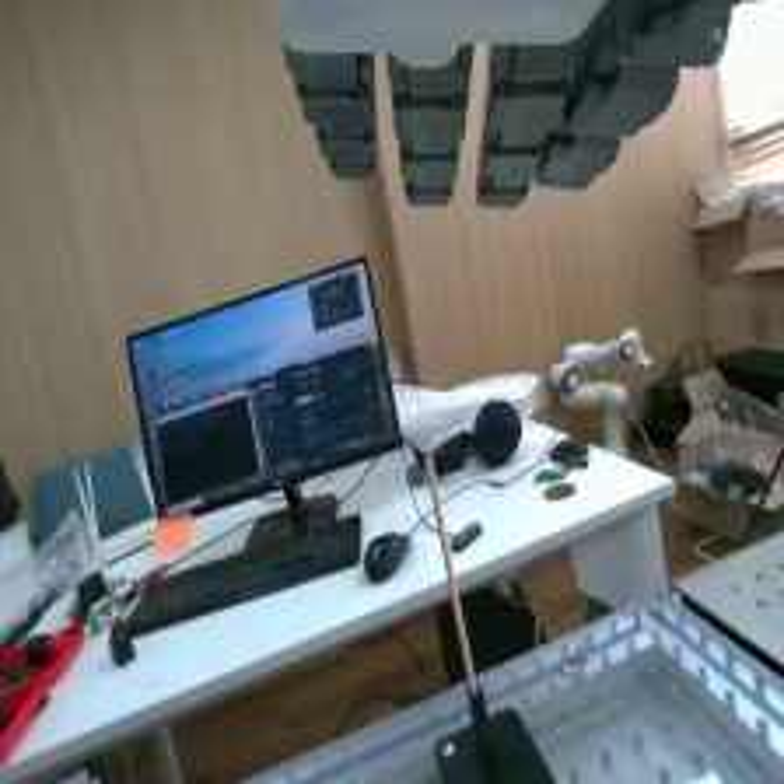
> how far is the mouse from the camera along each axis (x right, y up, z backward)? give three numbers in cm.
(-1.7, -20.5, -77.9)
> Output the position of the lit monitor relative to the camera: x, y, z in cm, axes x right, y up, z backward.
(-28.4, 0.6, -105.4)
